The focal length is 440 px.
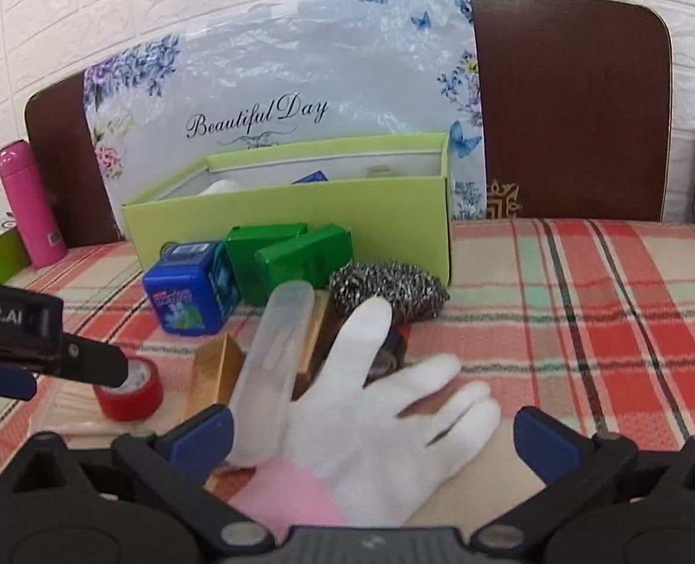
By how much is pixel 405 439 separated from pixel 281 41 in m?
0.40

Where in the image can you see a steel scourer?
(389, 289)

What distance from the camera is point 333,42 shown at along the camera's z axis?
0.40 metres

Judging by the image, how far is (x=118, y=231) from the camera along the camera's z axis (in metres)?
0.57

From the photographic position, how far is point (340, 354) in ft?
0.74

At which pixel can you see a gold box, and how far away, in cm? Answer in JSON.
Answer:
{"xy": [215, 371], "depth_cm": 21.7}

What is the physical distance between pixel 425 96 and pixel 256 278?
24.4cm

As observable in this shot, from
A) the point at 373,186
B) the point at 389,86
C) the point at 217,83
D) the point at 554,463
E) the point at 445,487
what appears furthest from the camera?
the point at 217,83

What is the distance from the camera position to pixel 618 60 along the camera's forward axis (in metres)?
0.34

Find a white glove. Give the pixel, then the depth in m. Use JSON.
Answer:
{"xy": [377, 421], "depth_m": 0.199}

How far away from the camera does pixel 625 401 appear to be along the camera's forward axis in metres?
0.20

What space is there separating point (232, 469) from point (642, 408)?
0.22m

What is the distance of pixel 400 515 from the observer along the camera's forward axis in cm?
16.5

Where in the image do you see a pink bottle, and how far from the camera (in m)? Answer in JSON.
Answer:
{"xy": [32, 203], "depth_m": 0.518}

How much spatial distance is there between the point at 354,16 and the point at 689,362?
416 mm

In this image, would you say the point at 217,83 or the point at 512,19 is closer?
the point at 512,19

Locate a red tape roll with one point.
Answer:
[132, 383]

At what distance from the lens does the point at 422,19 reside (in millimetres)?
369

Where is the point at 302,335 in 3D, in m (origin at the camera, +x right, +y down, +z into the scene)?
(-0.025, 0.029, 0.241)

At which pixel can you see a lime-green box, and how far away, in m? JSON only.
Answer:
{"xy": [288, 215], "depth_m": 0.319}

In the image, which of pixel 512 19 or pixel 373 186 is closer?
pixel 373 186

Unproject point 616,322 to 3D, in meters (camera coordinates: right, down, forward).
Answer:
(0.185, 0.026, 0.261)

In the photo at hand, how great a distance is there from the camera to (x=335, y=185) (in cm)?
29.9
